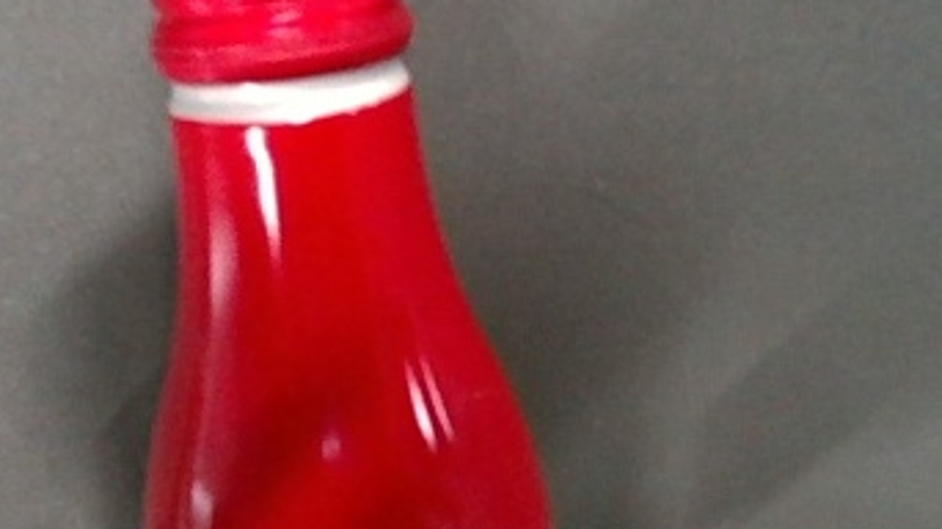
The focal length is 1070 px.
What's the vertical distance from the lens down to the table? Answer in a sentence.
It's 14.5 cm up.
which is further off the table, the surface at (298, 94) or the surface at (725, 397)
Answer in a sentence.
The surface at (298, 94) is higher.
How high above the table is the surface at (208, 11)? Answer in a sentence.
It's 2.9 cm up.
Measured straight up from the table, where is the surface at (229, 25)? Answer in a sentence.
It's 3.0 cm up.
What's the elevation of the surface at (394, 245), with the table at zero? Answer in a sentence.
It's 3.0 cm up.
